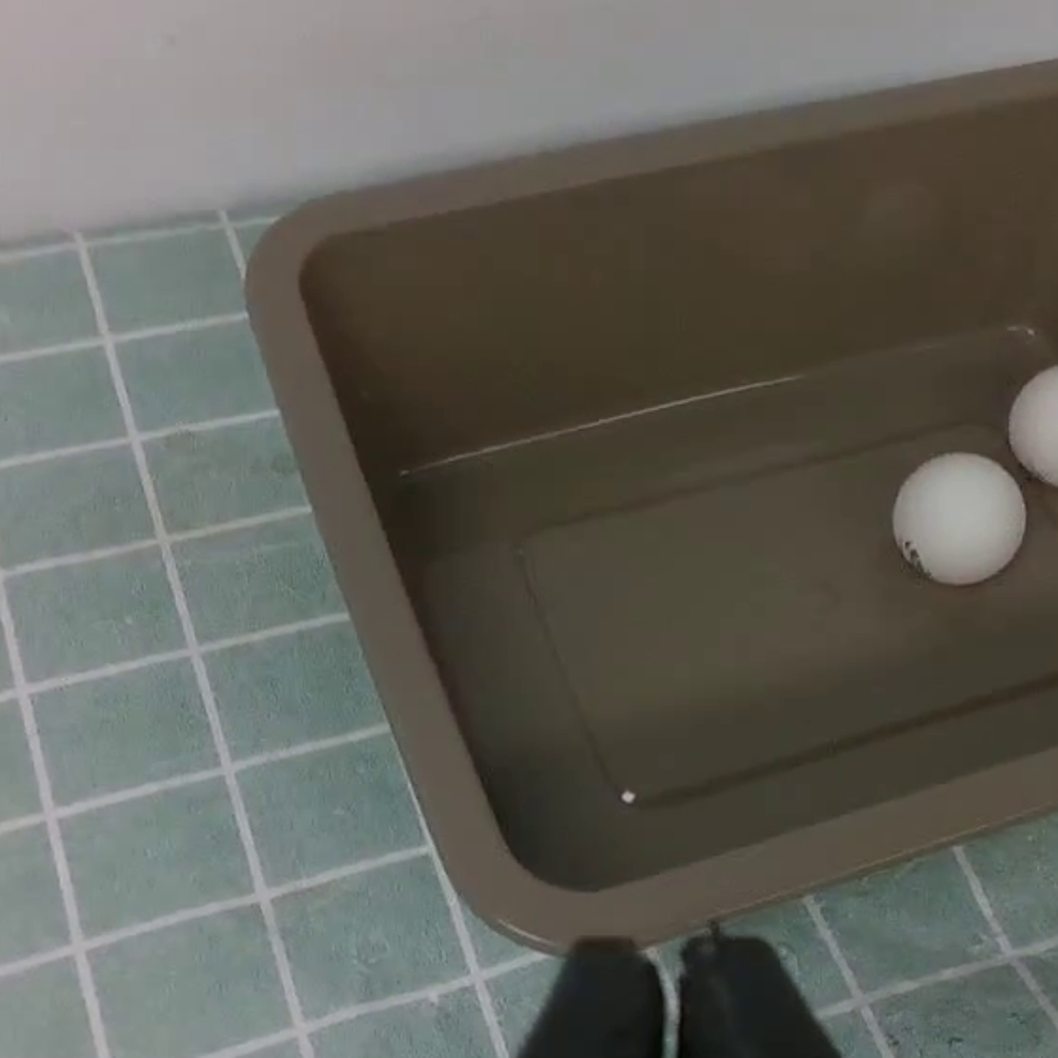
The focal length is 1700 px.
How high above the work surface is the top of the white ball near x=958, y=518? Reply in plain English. Its top is 4.4 cm up.
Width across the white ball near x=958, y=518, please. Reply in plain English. 4.1 cm wide.
